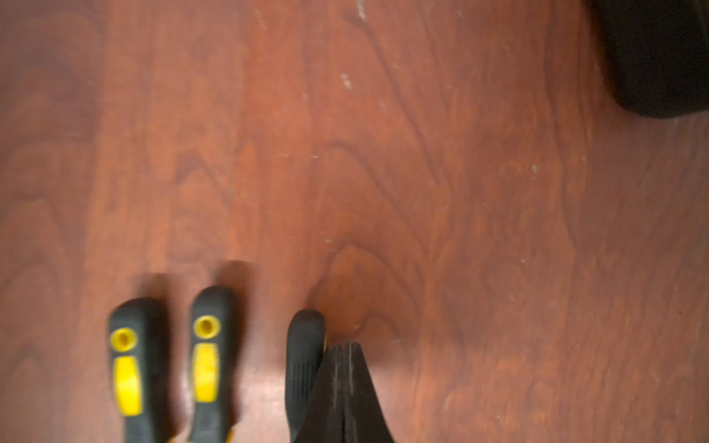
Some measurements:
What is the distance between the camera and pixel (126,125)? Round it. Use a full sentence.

The z-distance from the camera to pixel (126,125) is 10 centimetres.

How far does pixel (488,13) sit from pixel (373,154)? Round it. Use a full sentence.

In the real scene, pixel (373,154) and pixel (488,13) are separated by 8 centimetres, point to point.

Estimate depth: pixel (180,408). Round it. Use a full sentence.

The range from the camera to pixel (180,408) is 11 centimetres.

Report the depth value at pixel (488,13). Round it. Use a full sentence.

The picture puts pixel (488,13) at a depth of 11 centimetres.

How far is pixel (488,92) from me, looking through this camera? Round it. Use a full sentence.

From the lens, pixel (488,92) is about 11 centimetres away.

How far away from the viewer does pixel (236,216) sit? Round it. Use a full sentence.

In this image, the depth of pixel (236,216) is roughly 11 centimetres.

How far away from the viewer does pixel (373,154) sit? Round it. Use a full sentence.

Relative to the camera, pixel (373,154) sits at a depth of 11 centimetres.

